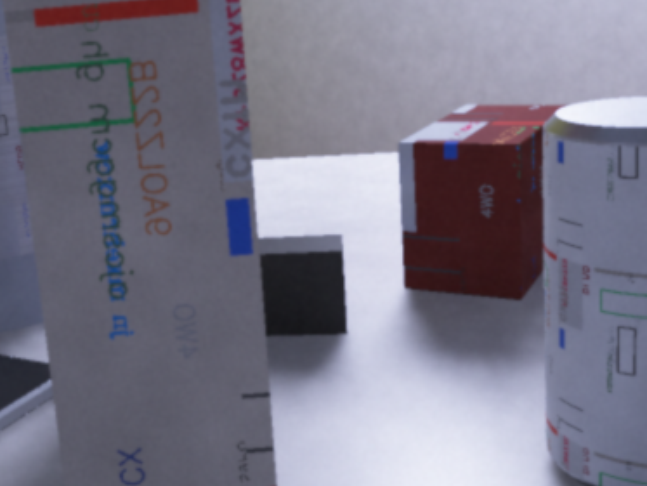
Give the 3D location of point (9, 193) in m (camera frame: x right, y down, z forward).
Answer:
(-0.163, -0.025, 0.481)

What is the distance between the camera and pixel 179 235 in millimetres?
246

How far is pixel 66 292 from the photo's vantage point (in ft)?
0.810

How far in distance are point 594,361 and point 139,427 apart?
14.7cm

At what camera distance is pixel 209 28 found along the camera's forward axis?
0.764 ft

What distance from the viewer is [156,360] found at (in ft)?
0.837

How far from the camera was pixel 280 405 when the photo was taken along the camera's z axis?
1.325ft

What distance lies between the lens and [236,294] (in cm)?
25.3

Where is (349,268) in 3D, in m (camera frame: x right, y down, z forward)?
(0.015, 0.015, 0.575)

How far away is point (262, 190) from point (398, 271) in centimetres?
24.3

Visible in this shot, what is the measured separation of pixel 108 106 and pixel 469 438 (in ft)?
0.671

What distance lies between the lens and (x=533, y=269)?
0.531 metres

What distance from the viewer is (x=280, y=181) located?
0.810 meters

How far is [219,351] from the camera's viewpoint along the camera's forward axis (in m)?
0.257

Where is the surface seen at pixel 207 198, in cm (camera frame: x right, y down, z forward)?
(-3.0, -1.1, 24.5)
